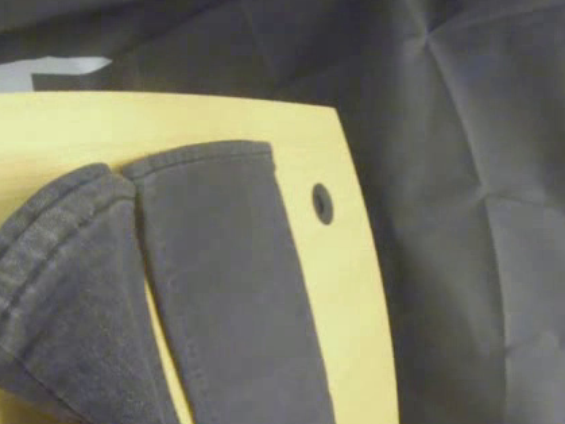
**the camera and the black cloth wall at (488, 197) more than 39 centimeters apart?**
Yes

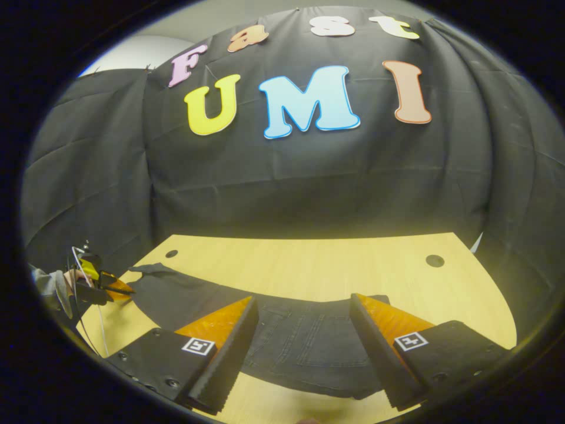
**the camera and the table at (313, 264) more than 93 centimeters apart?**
No

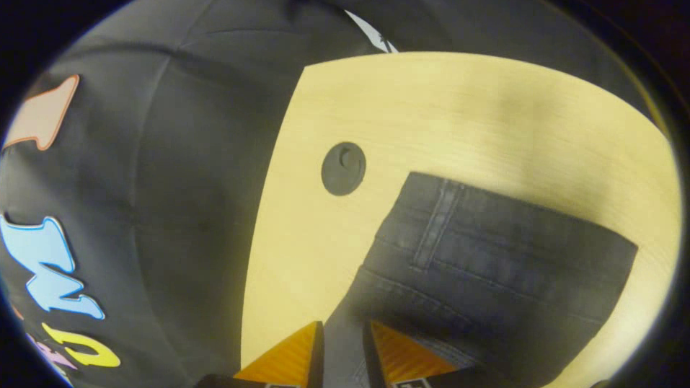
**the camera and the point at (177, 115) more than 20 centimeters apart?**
Yes

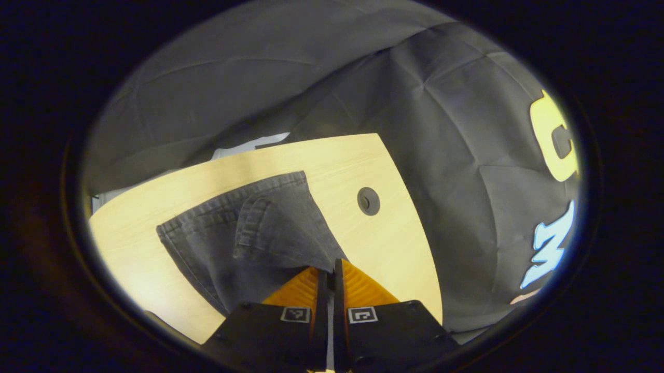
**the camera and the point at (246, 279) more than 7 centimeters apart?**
Yes

